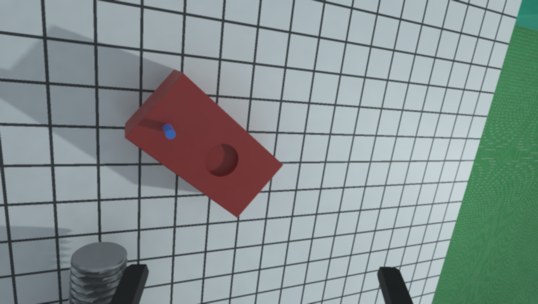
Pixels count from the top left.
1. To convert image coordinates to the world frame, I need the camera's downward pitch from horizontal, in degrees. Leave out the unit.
61
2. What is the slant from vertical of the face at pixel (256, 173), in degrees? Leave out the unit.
90
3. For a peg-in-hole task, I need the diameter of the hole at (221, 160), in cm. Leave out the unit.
2
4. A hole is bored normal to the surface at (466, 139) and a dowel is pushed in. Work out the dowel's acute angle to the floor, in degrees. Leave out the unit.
90
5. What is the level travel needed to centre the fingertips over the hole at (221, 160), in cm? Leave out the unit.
3
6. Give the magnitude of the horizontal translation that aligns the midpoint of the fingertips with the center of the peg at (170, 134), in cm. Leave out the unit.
5
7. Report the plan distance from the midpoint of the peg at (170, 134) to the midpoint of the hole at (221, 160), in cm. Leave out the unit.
3
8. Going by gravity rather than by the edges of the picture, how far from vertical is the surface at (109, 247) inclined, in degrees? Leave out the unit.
0
